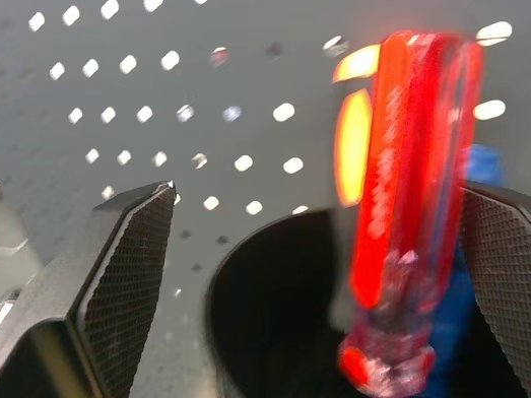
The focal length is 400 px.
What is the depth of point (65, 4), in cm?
16.5
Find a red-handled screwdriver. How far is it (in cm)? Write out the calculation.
Location: (407, 205)
Endpoints: (359, 208), (459, 222)
Size in pixels = √((459 - 359)² + (222 - 208)²) = 101 px
Actual size ≈ 2.2 cm
Depth = focal length · actual size / size in pixels = 400 · 2.2 / 101 = 8.7 cm
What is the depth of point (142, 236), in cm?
8.0
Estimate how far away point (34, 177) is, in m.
0.226
